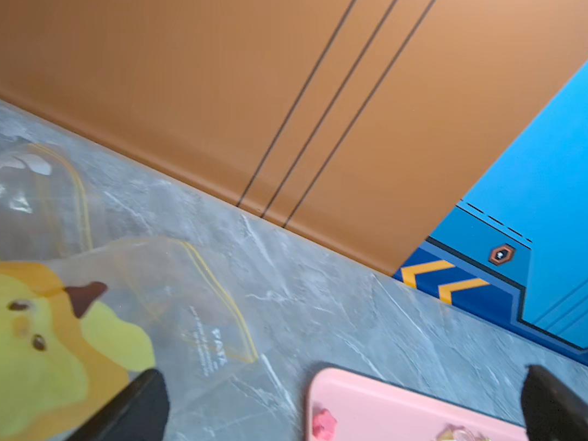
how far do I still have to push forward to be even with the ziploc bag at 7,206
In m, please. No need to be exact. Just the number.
0.21

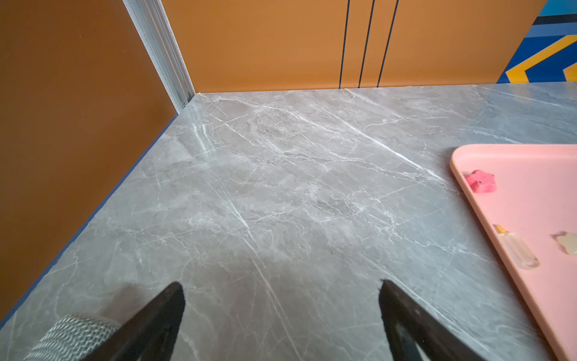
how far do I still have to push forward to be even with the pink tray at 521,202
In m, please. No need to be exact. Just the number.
0.10

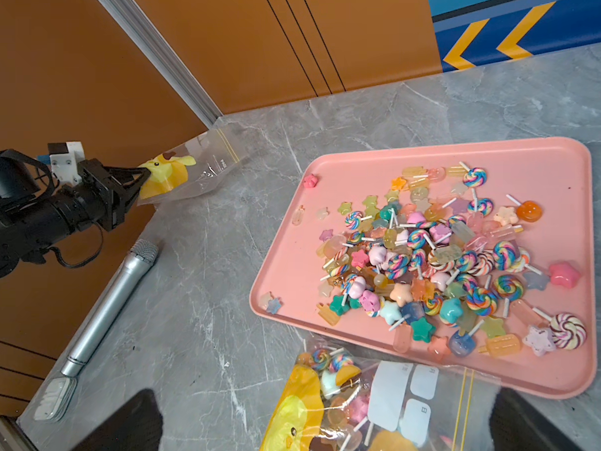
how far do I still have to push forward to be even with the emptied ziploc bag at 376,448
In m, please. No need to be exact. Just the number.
0.11

